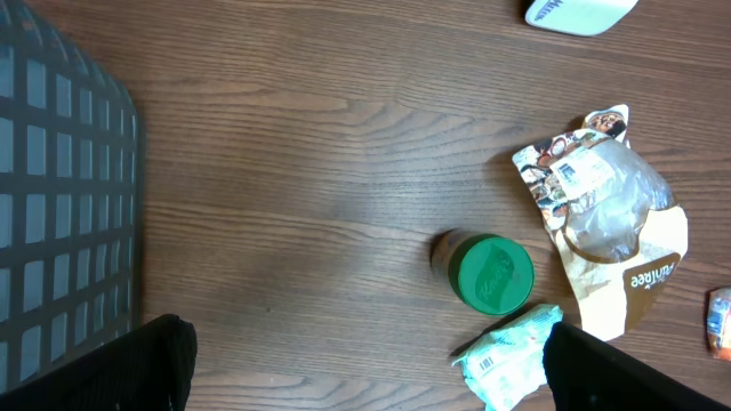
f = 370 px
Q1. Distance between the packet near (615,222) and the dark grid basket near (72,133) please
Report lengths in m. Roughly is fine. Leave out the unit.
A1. 0.44

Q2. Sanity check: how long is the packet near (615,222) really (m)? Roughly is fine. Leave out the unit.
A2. 0.19

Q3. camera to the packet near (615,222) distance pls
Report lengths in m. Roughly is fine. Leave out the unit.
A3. 0.36

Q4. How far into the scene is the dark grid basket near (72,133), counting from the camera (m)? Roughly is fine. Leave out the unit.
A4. 0.22

